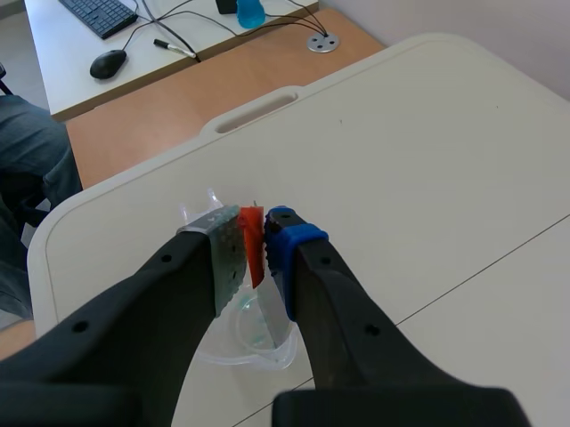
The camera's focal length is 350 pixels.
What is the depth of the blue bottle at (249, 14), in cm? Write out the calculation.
Physical size ≈ 6.6 cm
Edge pixels: (237, 14), (264, 14)
Size in the image = 264 - 237 = 27 px
Distance = focal length × physical size / size in the image = 350 × 6.6 / 27 = 85.6 cm
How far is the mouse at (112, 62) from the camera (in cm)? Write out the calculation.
Physical size ≈ 9.4 cm
Edge pixels: (91, 73), (127, 55)
Size in the image = √((127 - 91)² + (73 - 55)²) = 40 px
Distance = focal length × physical size / size in the image = 350 × 9.4 / 40 = 82.2 cm
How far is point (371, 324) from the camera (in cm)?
6.7
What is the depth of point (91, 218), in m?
0.343
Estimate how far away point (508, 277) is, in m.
0.270
